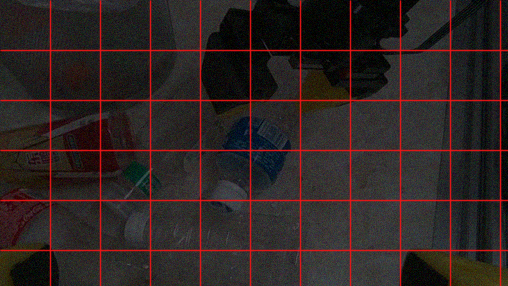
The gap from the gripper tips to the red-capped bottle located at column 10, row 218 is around 28.1 centimetres.
